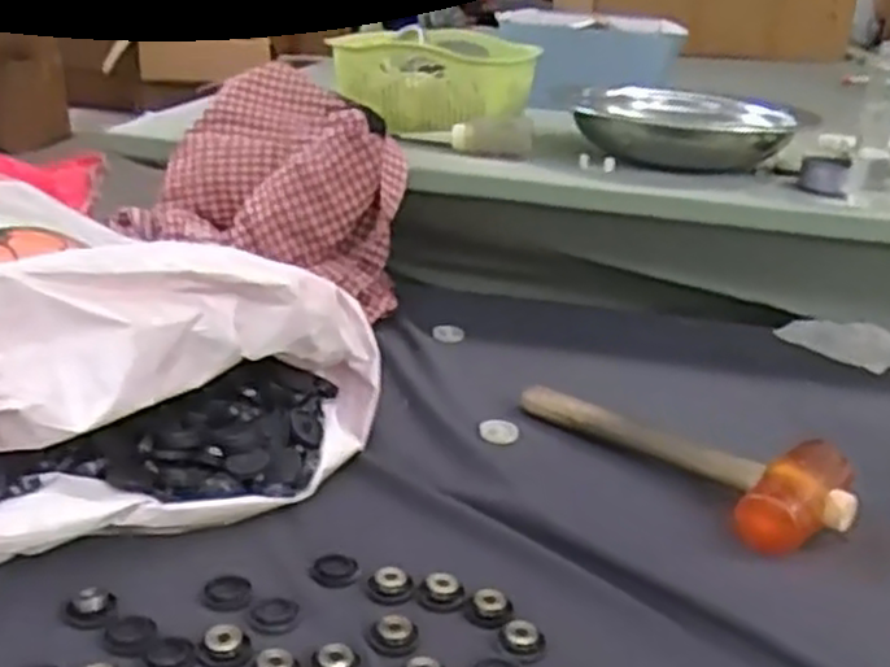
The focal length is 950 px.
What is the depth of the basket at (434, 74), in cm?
119.8
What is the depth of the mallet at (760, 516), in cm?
82.0
